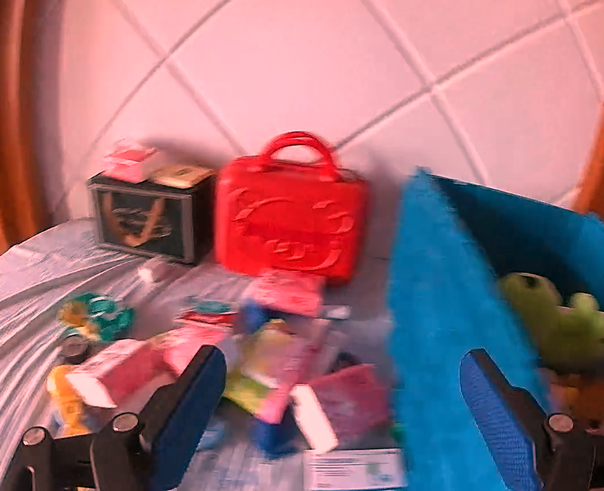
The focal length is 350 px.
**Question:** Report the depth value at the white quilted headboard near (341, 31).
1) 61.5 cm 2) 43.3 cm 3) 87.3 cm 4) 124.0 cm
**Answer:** 1

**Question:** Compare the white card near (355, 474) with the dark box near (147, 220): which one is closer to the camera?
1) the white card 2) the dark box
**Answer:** 1

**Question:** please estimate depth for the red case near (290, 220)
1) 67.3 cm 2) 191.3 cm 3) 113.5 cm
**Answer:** 1

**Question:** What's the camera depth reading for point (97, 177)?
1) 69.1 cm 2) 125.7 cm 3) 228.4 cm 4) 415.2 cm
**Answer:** 1

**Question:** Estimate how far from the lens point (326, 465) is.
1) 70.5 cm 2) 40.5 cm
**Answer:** 2

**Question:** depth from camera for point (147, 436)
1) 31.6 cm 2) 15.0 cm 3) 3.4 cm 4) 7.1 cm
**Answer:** 4

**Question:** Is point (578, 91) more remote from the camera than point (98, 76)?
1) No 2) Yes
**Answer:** 1

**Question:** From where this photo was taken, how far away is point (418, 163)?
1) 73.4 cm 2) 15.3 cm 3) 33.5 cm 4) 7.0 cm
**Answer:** 1

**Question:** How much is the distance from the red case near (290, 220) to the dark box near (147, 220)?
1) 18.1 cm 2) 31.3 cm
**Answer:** 2

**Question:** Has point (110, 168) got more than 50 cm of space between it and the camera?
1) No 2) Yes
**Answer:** 2

